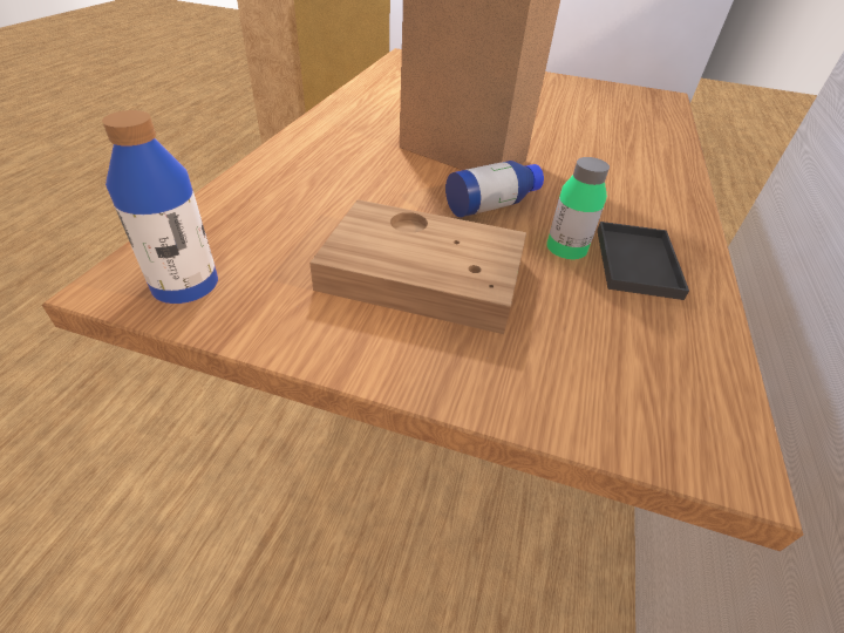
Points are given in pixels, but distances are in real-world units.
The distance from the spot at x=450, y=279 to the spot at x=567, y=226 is 14.6 cm.
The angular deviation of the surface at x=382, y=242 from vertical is 90°.
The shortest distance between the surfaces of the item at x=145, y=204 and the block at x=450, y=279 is 8.7 cm.
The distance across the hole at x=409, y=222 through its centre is 3.6 cm.
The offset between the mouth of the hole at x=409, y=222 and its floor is 0.9 cm.
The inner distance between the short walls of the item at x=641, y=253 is 10.0 cm.
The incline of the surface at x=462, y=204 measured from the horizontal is 89°.
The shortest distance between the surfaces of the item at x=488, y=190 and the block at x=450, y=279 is 4.1 cm.
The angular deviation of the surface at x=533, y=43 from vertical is 0°.
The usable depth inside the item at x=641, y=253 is 0.9 cm.
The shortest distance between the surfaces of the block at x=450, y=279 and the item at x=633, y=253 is 8.4 cm.
